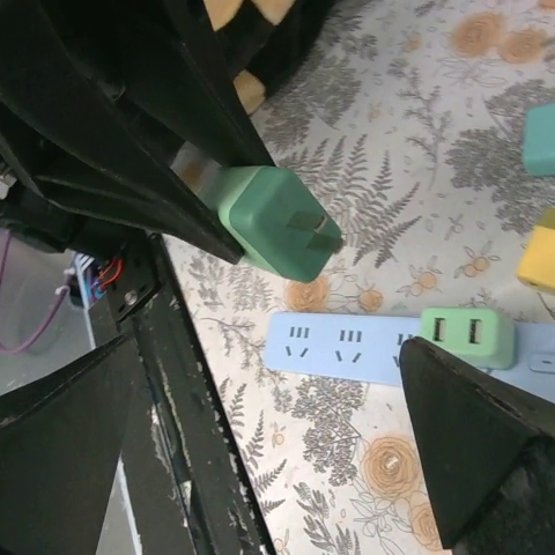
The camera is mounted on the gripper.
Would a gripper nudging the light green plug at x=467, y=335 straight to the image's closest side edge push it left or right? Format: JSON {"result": "right"}
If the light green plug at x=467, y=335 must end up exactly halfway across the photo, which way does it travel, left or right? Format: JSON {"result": "left"}
